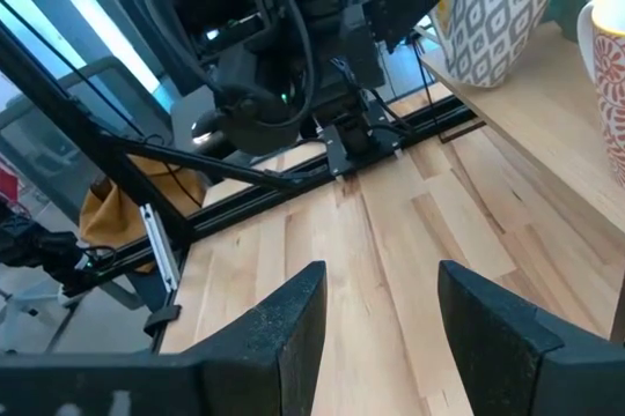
in gripper-cam coordinates, is the grey-patterned mug at 491,24 an up move or a down move? Up.
Q: lateral offset of the grey-patterned mug at 491,24 from the end effector's fingertips. A rough figure will do. 12 centimeters right.
Still short of the grey-patterned mug at 491,24 after the jaws advance 20 centimeters straight ahead? Yes or no? Yes.
